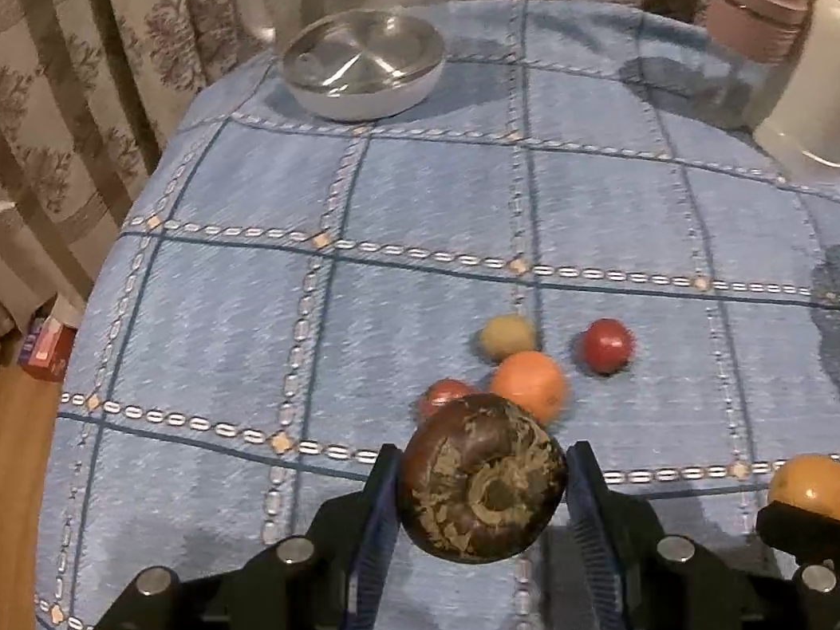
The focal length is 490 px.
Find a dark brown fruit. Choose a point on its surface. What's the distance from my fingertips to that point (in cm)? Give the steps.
Where the fingertips would meet: pixel (484, 457), depth ≈ 13.1 cm
Dark brown fruit: pixel (481, 488), depth ≈ 10.7 cm
Forward = object depth − fingertip depth = 10.7 − 13.1 = -2.4 cm
Right of the fingertips ≈ -0.1 cm
Down from the fingertips ≈ 0.1 cm
Distance = √(forward² + right² + down²) = √((-2.4)² + (-0.1)² + 0.1²) = 2.4 cm
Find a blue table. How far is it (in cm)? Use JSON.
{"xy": [409, 202], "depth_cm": 32.4}
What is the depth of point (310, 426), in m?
0.24
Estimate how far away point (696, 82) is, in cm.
44.4
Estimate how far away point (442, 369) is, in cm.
26.8
